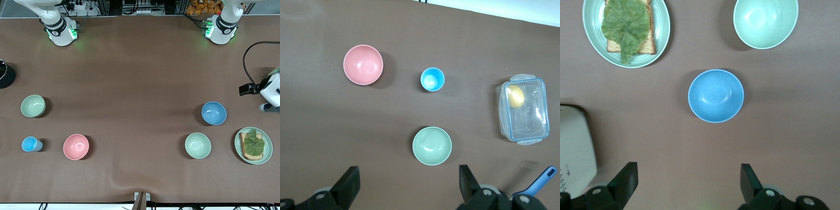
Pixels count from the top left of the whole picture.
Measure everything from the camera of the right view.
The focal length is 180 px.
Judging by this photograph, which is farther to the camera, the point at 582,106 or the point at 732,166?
the point at 732,166

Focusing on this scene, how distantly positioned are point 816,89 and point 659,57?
42.9 cm

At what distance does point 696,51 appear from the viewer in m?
0.44

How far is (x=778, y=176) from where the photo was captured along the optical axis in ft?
1.85

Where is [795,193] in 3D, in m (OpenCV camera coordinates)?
(0.325, 0.301, 0.587)

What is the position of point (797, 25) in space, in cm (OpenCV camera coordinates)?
(23.6, -19.3, 42.2)

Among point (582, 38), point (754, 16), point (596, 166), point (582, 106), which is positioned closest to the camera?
point (754, 16)

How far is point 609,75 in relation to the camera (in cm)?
46.3

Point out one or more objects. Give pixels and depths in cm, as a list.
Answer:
- blue bowl (716, 95): 47.2 cm

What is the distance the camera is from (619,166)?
0.56m

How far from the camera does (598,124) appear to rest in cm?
50.9

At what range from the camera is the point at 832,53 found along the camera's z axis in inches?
17.38

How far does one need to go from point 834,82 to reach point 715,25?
0.35 meters

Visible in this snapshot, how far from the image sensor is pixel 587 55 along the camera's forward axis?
447 millimetres

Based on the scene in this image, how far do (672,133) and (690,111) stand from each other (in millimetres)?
89

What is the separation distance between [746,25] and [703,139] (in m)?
0.33

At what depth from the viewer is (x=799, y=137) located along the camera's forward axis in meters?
0.52

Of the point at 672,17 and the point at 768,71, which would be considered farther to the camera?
the point at 768,71
